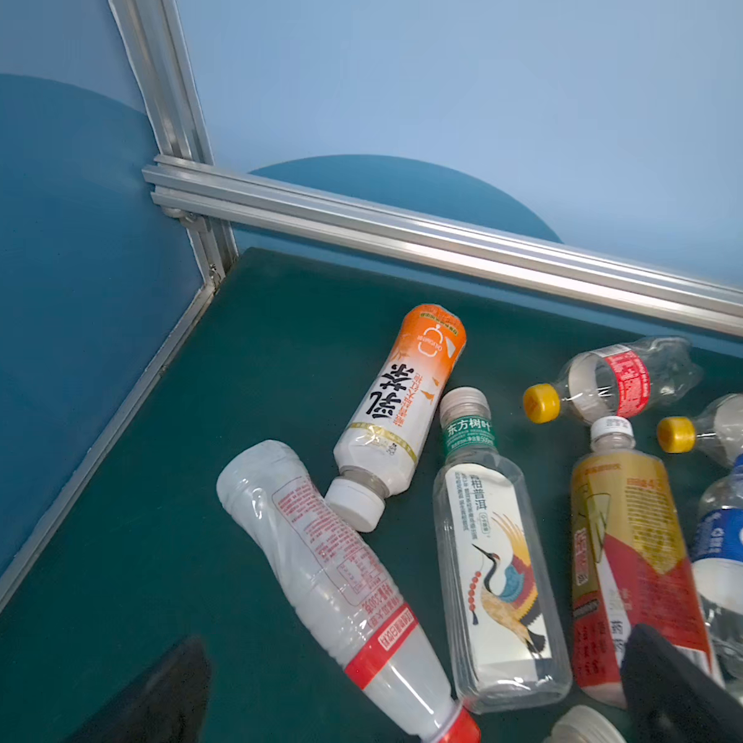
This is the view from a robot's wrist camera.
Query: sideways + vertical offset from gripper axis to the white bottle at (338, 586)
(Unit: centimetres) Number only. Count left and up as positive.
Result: +3.9, -10.4
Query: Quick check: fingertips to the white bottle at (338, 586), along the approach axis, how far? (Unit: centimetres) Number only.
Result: 10.2
